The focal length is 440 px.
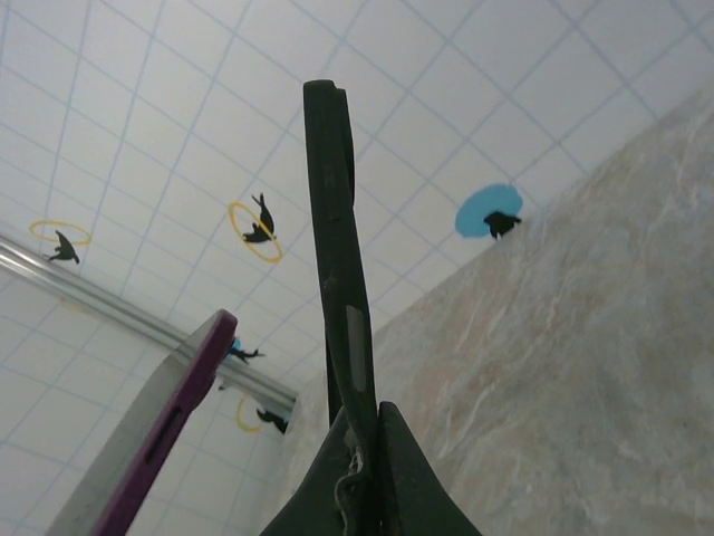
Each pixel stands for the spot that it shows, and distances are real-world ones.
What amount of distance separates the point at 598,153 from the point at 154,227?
592 mm

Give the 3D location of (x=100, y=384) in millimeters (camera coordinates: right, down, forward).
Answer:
(-430, 192, 715)

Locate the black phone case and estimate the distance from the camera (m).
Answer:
[336, 247], 0.099 m

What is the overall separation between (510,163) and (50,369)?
0.741 metres

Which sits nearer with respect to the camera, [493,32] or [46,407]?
[493,32]

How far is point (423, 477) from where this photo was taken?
0.063m

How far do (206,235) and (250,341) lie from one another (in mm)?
241

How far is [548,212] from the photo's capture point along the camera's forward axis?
1.528 ft

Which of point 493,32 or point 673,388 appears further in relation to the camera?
point 493,32

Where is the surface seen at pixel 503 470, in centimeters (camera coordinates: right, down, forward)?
(10.8, 15.3, 32.9)

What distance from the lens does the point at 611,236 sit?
36.8cm

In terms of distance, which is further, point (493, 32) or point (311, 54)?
point (311, 54)

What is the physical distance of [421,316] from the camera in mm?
585

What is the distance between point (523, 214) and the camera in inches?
20.29

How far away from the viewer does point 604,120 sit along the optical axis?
0.428m

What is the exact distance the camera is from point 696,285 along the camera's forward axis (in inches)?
11.01

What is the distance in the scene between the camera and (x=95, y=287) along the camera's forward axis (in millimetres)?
766

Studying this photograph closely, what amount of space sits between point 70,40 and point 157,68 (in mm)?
100
